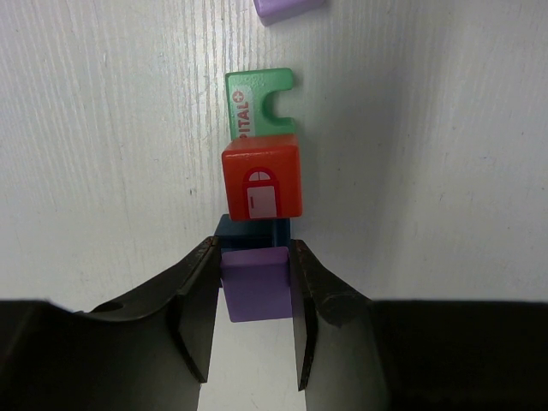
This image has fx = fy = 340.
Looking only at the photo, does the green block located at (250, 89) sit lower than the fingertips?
No.
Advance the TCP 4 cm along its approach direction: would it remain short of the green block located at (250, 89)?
Yes.
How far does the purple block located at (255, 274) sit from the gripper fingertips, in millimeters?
13 mm away.
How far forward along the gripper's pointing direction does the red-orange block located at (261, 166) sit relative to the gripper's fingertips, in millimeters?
13 mm from the fingertips.
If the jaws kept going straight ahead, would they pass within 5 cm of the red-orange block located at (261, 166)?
Yes.
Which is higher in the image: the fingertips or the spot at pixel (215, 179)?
The spot at pixel (215, 179) is higher in the image.
